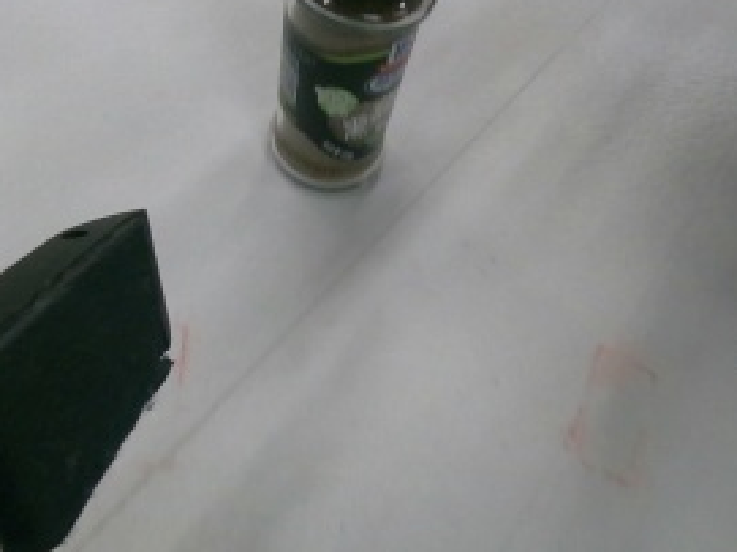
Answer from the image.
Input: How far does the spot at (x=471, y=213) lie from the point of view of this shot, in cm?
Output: 22.1cm
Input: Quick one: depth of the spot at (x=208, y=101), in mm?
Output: 222mm
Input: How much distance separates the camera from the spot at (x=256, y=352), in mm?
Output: 182mm
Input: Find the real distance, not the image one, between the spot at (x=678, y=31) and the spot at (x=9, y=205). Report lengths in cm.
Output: 31.7cm
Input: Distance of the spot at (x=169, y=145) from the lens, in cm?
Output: 21.1cm
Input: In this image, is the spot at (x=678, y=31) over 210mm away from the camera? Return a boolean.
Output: true
